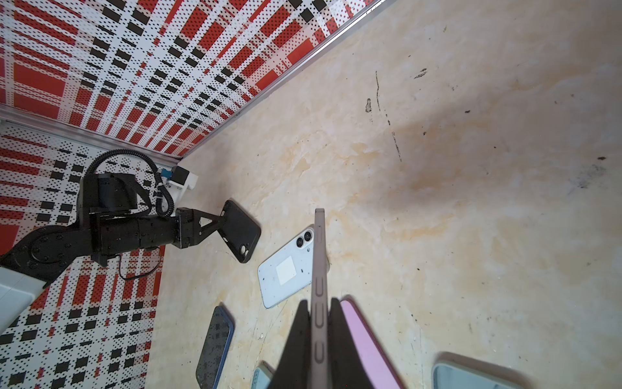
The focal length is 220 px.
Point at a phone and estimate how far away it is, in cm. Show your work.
Position in the image: (283, 272)
Edges: (277, 251), (305, 286)
Size in the image = sqrt((305 - 277)**2 + (286 - 251)**2) = 45 px
True size ~ 7.5 cm
Depth = focal length * true size / size in the image = 220 * 7.5 / 45 = 36.7 cm
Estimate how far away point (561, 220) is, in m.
0.182
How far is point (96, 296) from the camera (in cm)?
60.6
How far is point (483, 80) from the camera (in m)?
0.239
